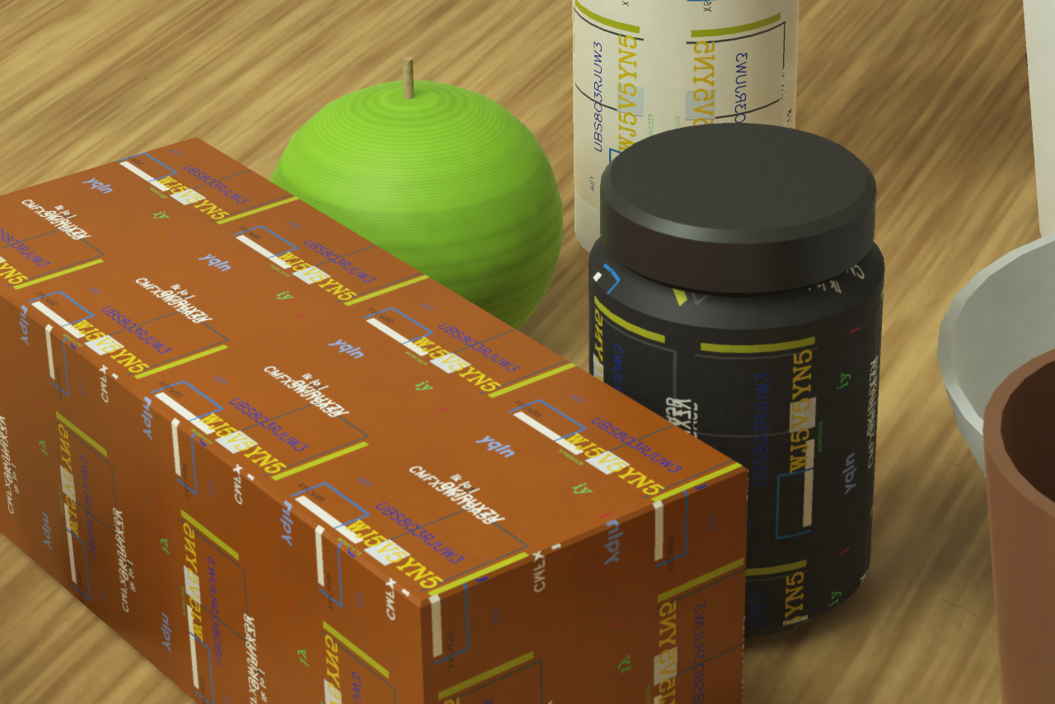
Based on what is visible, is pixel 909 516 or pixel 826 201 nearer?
pixel 826 201

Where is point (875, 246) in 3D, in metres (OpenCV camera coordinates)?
(0.074, -0.022, 0.603)

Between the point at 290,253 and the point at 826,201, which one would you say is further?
the point at 290,253

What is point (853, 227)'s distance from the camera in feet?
1.893

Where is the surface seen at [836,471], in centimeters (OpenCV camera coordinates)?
(6.5, 2.5, 59.8)

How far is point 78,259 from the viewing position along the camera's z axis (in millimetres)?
628

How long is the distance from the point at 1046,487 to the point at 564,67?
0.408m

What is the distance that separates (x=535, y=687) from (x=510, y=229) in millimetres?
185

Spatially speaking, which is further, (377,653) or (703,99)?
(703,99)

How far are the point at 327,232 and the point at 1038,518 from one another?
22.1 cm

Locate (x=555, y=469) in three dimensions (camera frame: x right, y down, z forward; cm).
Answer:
(0.5, 2.2, 54.5)

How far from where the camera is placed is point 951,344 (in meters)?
0.621

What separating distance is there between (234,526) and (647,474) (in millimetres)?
82

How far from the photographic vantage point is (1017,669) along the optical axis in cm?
49.2

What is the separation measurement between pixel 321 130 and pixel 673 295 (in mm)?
152

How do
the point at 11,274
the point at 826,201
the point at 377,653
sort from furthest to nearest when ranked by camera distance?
the point at 11,274 > the point at 826,201 > the point at 377,653

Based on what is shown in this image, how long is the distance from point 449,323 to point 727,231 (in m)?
0.067

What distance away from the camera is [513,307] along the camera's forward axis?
70.2 cm

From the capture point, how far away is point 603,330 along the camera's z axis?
0.594 metres

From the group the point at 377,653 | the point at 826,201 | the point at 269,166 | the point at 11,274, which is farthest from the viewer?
the point at 269,166

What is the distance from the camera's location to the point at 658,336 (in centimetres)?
58.0

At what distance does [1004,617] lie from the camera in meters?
0.493

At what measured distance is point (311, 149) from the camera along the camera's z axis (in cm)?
69.7
